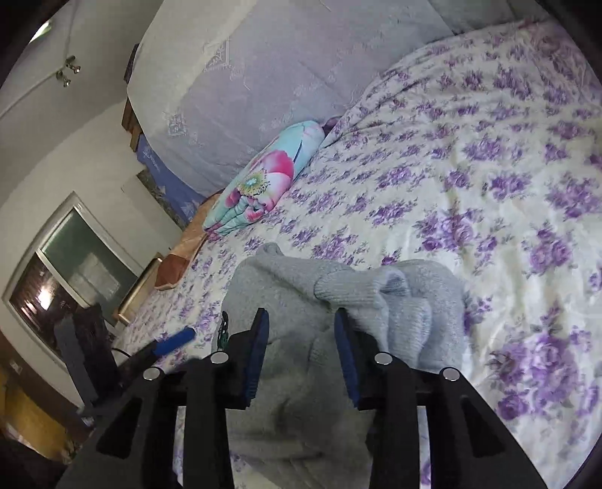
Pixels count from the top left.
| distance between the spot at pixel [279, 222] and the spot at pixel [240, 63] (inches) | 27 |
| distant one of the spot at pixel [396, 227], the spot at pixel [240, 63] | spot at pixel [240, 63] |
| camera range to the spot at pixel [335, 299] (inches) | 5 |
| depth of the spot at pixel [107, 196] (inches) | 55 |
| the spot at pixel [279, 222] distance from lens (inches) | 20 |
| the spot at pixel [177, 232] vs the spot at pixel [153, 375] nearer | spot at pixel [153, 375] |
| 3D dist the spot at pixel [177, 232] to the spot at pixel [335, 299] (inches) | 82 |
